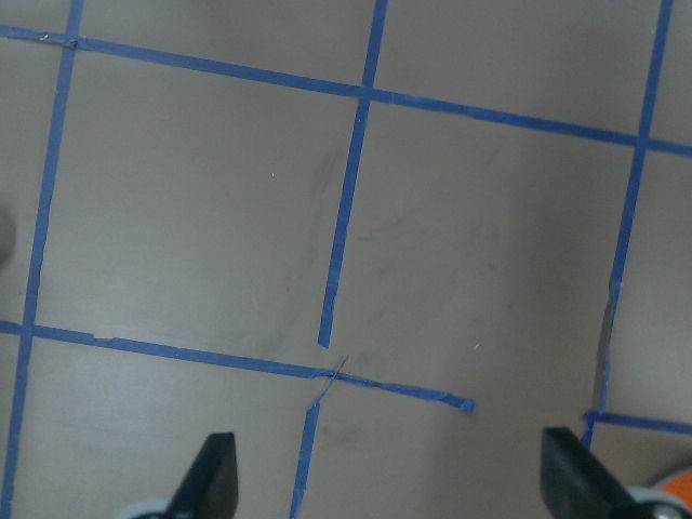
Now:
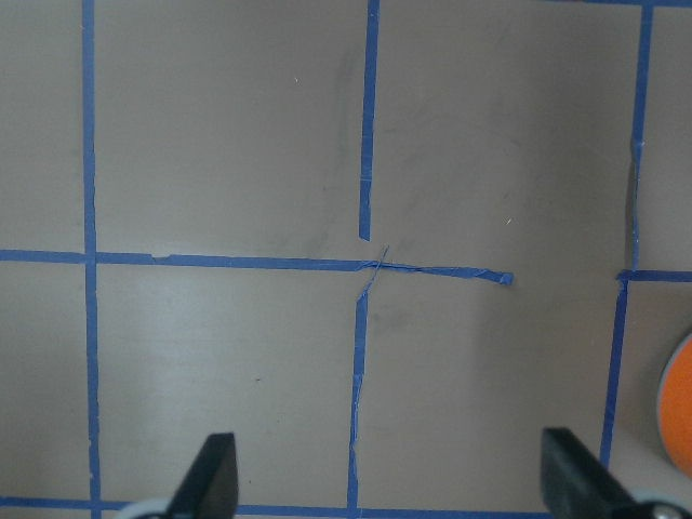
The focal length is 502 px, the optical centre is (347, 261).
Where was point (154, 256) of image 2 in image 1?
[96, 337]
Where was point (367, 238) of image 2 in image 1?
[326, 345]
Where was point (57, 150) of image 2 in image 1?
[10, 213]
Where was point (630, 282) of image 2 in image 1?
[596, 424]
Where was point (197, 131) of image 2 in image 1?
[161, 213]
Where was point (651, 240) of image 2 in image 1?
[621, 383]
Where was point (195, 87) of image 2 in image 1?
[165, 167]
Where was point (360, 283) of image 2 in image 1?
[313, 392]
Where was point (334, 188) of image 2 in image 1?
[298, 290]
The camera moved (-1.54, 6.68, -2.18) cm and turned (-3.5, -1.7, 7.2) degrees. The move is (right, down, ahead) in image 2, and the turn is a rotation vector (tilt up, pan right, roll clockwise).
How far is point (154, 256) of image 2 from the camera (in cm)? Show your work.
Same point in image 1: (96, 337)
Lens distortion: small
Without the rotation = (96, 337) rotated by (3.5, 1.7, -7.2) degrees = (126, 334)
Parallax in y = 334 - 256 = 78 px
Pixels from centre = 334 - 261 = 73 px
Depth = (focal length * move down - pixels from centre * move ahead) / parallax = (502 * 6.68 - 73 * (-2.18)) / 78 = (3353.36 - (-159.14)) / 78 = 3512.5 / 78 = 45.0 cm
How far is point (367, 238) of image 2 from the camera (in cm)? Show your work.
Same point in image 1: (326, 345)
Lens distortion: small
Without the rotation = (326, 345) rotated by (3.5, 1.7, -7.2) degrees = (350, 315)
Parallax in y = 315 - 238 = 77 px
Pixels from centre = 315 - 261 = 54 px
Depth = (focal length * move down - pixels from centre * move ahead) / parallax = (502 * 6.68 - 54 * (-2.18)) / 77 = (3353.36 - (-117.72)) / 77 = 3471.08 / 77 = 45.1 cm
